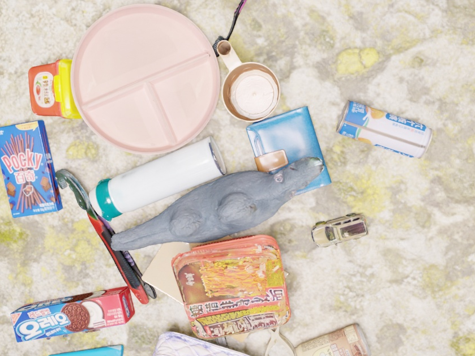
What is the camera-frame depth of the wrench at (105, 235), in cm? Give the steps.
Opposite edges: (60, 169), (149, 300)
Actual span across the line of sight ≈ 27.0 cm
Span in the image = √((149 − 60)² + (300 − 169)²) = 158 px
Focal length ≈ 520 px
Depth = focal length × actual span / span in the image = 520 × 27.0 / 158 = 88.9 cm
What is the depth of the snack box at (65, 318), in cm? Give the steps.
Opposite edges: (13, 326), (132, 303)
Actual span across the line of sight ≈ 21.3 cm
Span in the image = √((132 − 13)² + (326 − 303)²) = 121 px
Depth = focal length × actual span / span in the image = 520 × 21.3 / 121 = 91.5 cm
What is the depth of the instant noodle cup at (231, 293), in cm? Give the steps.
Opposite edges: (180, 293), (285, 274)
Actual span across the line of sight ≈ 16.8 cm
Span in the image = √((285 − 180)² + (293 − 274)²) = 107 px
Depth = focal length × actual span / span in the image = 520 × 16.8 / 107 = 81.6 cm
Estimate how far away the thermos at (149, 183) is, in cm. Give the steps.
Opposite edges: (92, 207), (221, 154)
Actual span across the line of sight ≈ 22.7 cm
Span in the image = √((221 − 92)² + (207 − 154)²) = 139 px
Depth = focal length × actual span / span in the image = 520 × 22.7 / 139 = 84.9 cm
